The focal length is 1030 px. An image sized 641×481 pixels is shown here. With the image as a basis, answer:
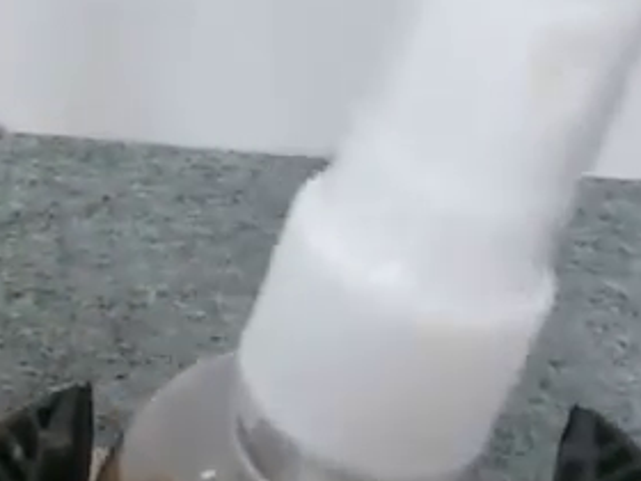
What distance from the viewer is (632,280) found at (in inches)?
14.35

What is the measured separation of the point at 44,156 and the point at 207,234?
72mm

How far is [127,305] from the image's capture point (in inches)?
13.68

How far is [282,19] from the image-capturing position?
1.205 ft

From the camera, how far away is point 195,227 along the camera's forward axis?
1.242 feet

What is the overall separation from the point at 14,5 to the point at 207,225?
0.105 metres

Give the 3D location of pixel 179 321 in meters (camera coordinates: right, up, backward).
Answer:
(-0.047, -0.027, -0.345)

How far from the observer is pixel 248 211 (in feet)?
1.269

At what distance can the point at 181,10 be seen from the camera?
36.2cm

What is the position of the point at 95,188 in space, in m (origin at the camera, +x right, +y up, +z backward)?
(-0.085, 0.019, -0.383)

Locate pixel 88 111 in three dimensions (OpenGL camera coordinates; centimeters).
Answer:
(-8.9, 5.0, -39.0)

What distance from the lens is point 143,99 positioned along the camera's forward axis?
1.278ft

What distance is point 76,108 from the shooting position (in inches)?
15.29

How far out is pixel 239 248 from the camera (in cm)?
37.4

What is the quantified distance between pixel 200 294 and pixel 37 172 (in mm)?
83
